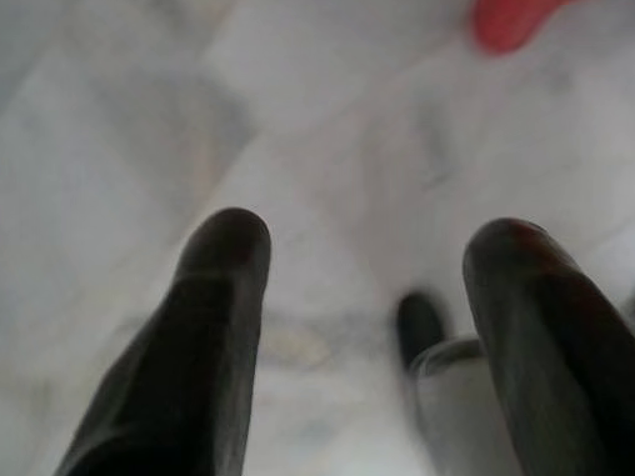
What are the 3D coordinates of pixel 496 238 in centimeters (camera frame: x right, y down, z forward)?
(3.3, 0.0, 9.4)

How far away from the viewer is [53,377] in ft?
2.389

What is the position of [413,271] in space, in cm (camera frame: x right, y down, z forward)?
(12.2, 4.2, 64.8)

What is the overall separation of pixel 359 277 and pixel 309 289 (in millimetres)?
66

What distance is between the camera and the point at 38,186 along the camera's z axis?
806 mm

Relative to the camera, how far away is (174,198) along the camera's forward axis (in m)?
0.695

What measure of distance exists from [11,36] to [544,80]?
844 mm

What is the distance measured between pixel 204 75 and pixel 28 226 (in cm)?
37.2

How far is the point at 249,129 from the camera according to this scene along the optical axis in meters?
0.675

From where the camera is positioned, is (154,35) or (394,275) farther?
(154,35)

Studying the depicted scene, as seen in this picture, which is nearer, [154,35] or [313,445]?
[313,445]

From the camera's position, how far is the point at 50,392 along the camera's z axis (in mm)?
728

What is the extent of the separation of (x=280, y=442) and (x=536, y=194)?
458 millimetres

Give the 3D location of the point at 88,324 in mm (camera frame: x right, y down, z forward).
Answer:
(-319, 119, 722)

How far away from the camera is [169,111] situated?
2.314 feet

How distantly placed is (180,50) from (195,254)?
698mm

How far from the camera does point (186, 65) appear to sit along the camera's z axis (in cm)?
70.3

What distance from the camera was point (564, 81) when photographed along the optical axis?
2.066ft

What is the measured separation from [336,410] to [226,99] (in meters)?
0.434

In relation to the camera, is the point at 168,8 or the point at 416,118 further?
the point at 168,8

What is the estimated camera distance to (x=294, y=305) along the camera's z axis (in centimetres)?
66.8
